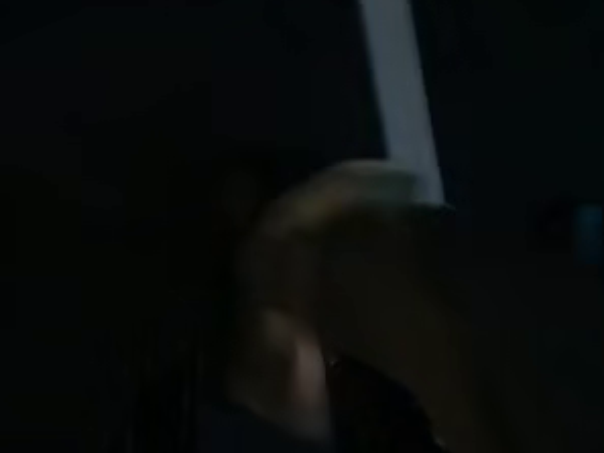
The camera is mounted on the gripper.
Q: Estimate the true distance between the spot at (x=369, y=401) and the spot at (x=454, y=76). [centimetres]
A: 51.5
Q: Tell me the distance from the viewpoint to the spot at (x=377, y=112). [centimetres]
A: 58.9
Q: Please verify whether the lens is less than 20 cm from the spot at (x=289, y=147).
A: No.
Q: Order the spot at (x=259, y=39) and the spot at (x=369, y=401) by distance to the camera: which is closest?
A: spot at (x=369, y=401)
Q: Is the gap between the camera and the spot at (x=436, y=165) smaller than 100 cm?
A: Yes.
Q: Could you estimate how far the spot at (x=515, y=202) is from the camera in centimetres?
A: 59.3
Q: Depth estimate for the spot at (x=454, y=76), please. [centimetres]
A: 58.9
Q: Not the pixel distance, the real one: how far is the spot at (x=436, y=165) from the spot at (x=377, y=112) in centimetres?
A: 5.5
